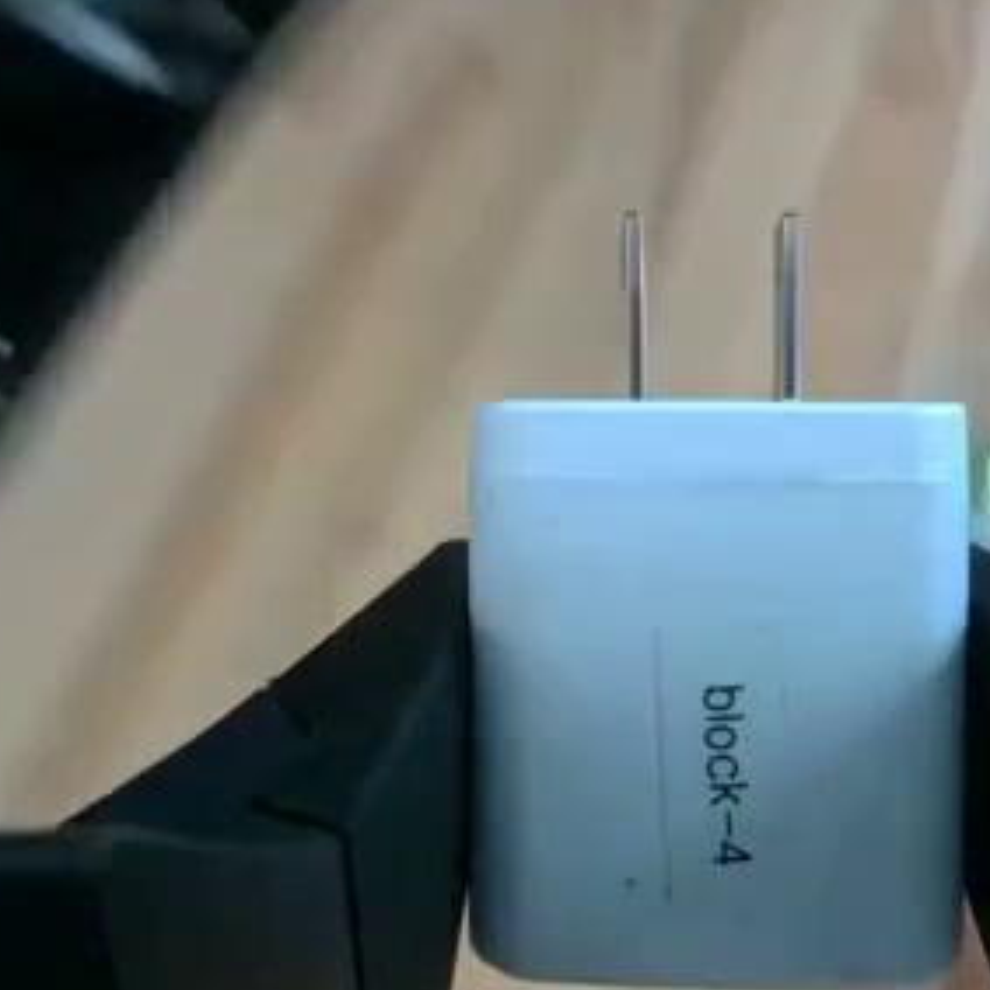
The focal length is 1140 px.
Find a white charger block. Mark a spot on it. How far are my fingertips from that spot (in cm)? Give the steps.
Where the fingertips would meet: pixel (719, 600), depth ~ 10.9 cm
White charger block: pixel (718, 676), depth ~ 8.5 cm
Ahead = object depth - fingertip depth = 8.5 - 10.9 = -2.4 cm
Right of the fingertips ~ -0.2 cm
Down from the fingertips ~ 0.2 cm
Straight-line distance = sqrt(ahead**2 + right**2 + down**2) = sqrt((-2.4)**2 + (-0.2)**2 + 0.2**2) = 2.4 cm
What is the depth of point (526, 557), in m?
0.086
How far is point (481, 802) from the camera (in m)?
0.088
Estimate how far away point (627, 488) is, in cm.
8.6
